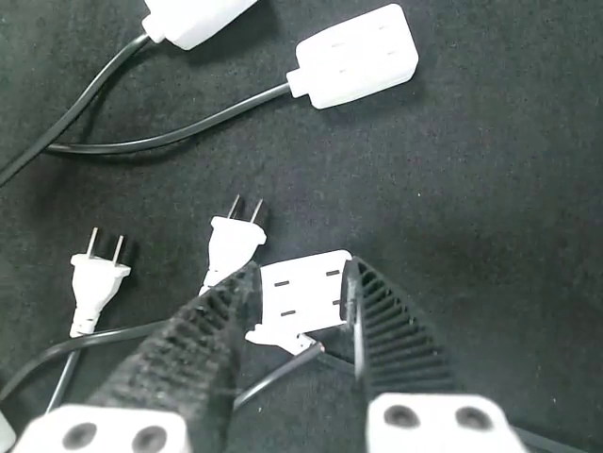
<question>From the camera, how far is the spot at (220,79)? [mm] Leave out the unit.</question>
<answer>205</answer>
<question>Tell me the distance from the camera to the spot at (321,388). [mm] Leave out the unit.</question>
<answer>194</answer>
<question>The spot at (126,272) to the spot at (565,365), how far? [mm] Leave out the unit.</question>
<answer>201</answer>
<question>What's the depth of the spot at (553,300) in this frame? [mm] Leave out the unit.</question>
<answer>190</answer>
